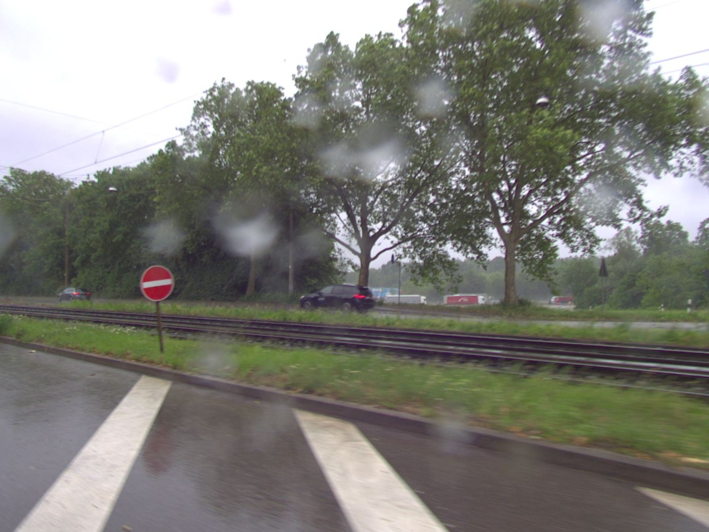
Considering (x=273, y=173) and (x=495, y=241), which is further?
(x=495, y=241)

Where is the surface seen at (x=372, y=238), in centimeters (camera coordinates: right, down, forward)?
(129, -190, 3673)

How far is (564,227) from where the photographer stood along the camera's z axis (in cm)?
3189

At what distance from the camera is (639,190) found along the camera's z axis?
96.2ft

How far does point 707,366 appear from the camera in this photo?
8.33m

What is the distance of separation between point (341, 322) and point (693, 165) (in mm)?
20687

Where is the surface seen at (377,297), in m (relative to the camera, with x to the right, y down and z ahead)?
(1.20, 1.64, 26.98)

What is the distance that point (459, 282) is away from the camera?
38207mm

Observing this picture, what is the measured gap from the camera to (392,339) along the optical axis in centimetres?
1215

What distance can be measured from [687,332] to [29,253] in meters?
75.1

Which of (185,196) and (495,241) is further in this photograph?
(185,196)

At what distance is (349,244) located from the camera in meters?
44.5

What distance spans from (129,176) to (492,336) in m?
53.0

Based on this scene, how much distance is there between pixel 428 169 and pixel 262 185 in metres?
11.6

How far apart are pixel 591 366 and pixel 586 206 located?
24.8 m

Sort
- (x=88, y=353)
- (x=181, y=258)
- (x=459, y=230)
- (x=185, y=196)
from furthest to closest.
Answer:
(x=181, y=258)
(x=185, y=196)
(x=459, y=230)
(x=88, y=353)

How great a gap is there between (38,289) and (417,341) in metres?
72.1

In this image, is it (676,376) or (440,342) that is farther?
(440,342)

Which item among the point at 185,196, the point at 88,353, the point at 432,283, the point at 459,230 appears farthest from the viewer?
the point at 432,283

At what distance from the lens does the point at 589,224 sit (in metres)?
33.1

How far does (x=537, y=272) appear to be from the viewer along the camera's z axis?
3455 cm

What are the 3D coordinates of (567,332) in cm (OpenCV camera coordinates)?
(506, 154, 1235)

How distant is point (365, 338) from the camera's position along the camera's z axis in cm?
1263
